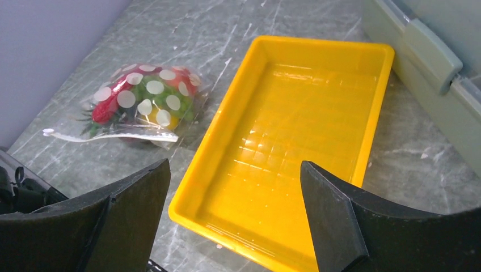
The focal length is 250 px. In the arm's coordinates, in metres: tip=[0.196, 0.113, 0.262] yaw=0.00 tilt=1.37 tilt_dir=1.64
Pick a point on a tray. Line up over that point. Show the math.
Tray: pixel (298, 113)
Going straight down, the gripper lands at: (294, 224)
Gap right in the picture ≈ 0.023 m
Gap up in the picture ≈ 0.192 m
Picture right, in the arm's axes = (cos(yaw), sin(yaw)) = (cos(0.00), sin(0.00)) = (1.000, 0.000)
Picture up, in the arm's axes = (-sin(yaw), cos(yaw)) = (0.000, 1.000)
Move = gap right × picture right + gap up × picture up = 0.023 × (1.000, 0.000) + 0.192 × (0.000, 1.000) = (0.023, 0.192) m
Target = tip + move = (0.196, 0.113) + (0.023, 0.192) = (0.219, 0.305) m
Distance to move = √(0.023² + 0.192²) = 0.193 m
Lined up to begin with (within 0.02 m)? 0.193 ≥ 0.02, so no
